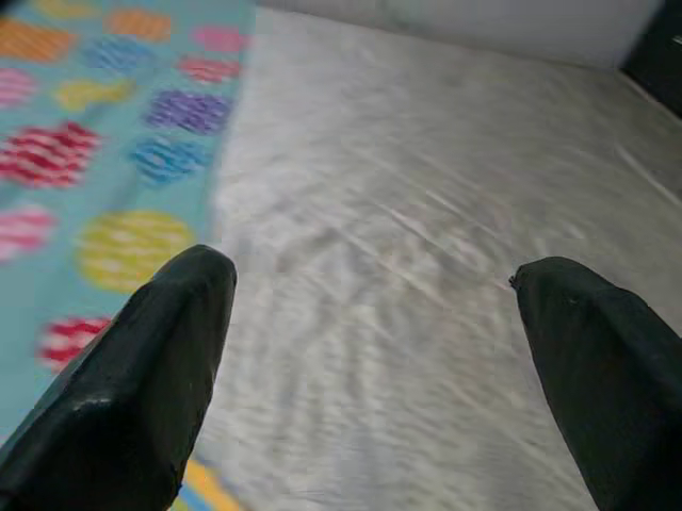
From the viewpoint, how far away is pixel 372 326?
20.65 inches

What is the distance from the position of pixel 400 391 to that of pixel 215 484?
205 millimetres

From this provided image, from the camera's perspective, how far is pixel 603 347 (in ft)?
0.23

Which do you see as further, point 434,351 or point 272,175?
point 272,175

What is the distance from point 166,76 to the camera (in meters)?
0.83

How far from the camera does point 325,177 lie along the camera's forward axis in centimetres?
71.2

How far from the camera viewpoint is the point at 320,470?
0.40 m

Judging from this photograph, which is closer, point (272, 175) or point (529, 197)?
point (272, 175)

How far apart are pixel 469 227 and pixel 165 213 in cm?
45.4

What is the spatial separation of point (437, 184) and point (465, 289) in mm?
236

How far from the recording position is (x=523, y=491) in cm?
42.2

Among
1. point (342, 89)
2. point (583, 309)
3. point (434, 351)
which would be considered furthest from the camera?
point (342, 89)

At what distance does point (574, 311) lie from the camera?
0.08 m

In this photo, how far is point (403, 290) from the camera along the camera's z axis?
57.4 centimetres

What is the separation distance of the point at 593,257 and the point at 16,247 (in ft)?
2.65

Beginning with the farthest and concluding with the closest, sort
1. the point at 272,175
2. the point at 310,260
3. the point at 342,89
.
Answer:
the point at 342,89 → the point at 272,175 → the point at 310,260

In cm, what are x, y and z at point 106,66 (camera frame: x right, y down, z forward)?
(-44.1, -34.7, 80.2)

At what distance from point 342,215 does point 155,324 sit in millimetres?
594

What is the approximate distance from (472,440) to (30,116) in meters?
0.76

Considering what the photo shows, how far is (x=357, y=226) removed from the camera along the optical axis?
64.4 cm

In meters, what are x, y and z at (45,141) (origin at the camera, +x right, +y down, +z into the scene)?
(-0.431, -0.162, 0.624)

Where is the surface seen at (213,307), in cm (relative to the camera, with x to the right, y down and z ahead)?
(-2.5, 1.1, 8.5)

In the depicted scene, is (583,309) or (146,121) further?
(146,121)
